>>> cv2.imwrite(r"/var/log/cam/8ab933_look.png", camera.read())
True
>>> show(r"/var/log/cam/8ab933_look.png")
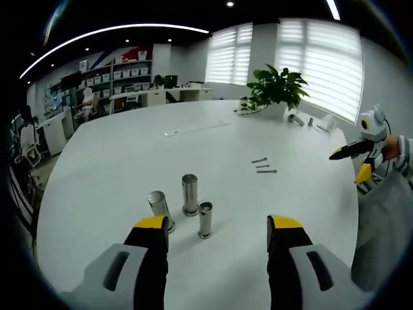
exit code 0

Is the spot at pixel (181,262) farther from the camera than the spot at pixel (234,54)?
No.
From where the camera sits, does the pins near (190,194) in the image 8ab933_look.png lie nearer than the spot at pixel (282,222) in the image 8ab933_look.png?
No.
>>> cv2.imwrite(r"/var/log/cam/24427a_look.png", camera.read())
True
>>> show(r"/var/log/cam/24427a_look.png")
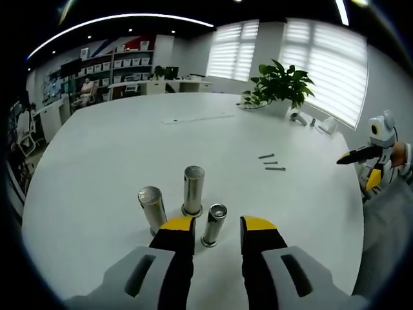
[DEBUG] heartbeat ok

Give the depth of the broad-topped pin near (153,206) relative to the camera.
Roughly 9.1 centimeters.
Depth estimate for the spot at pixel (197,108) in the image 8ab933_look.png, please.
Roughly 81.0 centimeters.
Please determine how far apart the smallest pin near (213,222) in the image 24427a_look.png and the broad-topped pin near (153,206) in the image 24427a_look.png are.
approx 4.7 centimeters
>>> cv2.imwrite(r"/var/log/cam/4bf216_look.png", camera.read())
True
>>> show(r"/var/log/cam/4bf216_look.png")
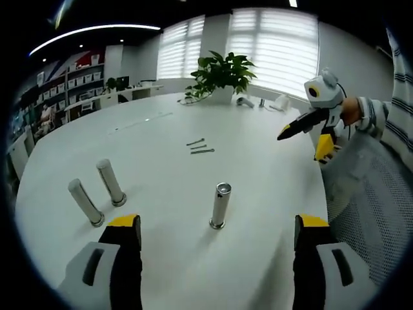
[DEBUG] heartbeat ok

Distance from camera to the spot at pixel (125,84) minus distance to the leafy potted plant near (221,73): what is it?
Roughly 185.8 centimeters farther from the camera.
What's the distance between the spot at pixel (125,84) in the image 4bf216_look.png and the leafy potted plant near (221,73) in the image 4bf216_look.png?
Approximately 329.8 centimeters.
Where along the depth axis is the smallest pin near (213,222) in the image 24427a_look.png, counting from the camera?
About 9.7 centimeters.
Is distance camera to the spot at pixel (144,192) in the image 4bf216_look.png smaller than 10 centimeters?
No.
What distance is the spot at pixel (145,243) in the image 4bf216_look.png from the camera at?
11.3 centimeters from the camera.
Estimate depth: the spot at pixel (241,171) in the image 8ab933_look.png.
I'd say 29.2 centimeters.
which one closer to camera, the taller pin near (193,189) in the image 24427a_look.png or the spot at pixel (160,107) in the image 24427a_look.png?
the taller pin near (193,189) in the image 24427a_look.png
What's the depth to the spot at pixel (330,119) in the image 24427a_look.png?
96.5 centimeters.
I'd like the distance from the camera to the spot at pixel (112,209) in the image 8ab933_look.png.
Depth: 16.4 centimeters.
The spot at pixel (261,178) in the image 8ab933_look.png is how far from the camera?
Looks like 27.5 centimeters.
